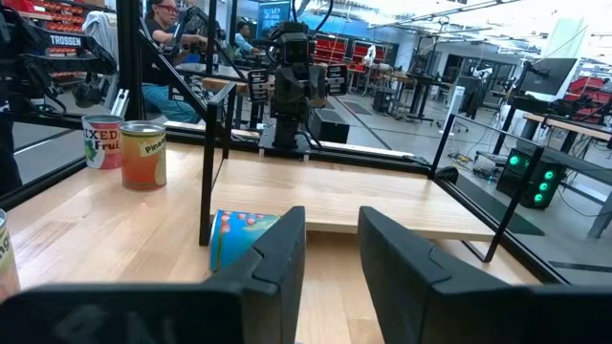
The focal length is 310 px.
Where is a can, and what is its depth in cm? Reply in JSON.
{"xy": [143, 133], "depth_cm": 45.9}
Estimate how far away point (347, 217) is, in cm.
42.3
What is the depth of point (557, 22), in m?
3.35
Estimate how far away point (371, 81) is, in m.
4.26
